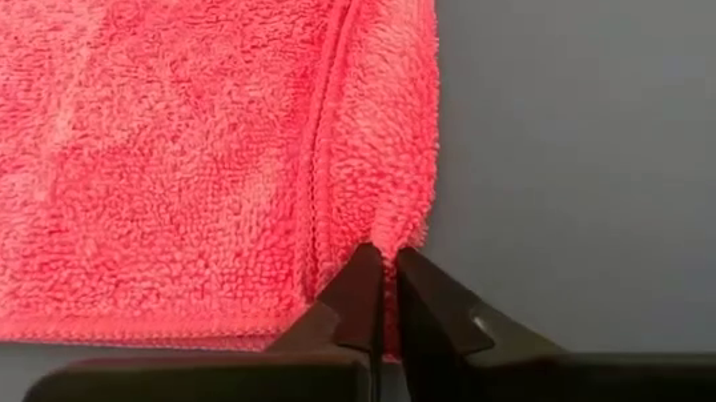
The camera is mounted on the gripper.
Give the depth of the spot at pixel (39, 67) relative to the camera. In m, please. Return JSON.
=> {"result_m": 0.140}
Give the depth of the spot at pixel (337, 97) relative to the camera. In m, please. Return JSON.
=> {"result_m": 0.124}
Give the depth of the spot at pixel (517, 35) relative to the camera. In m, please. Return JSON.
=> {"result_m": 0.155}
Give the depth of the spot at pixel (320, 117) relative to the camera. In m, please. Return JSON.
=> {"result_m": 0.124}
Give the depth of the spot at pixel (506, 68) relative to the camera. In m, please. Return JSON.
=> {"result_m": 0.150}
Give the depth of the spot at pixel (135, 53) relative to the camera. In m, please. Return JSON.
=> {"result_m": 0.139}
What depth does the camera see the spot at pixel (163, 61) at, in m? Return JSON.
=> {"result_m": 0.138}
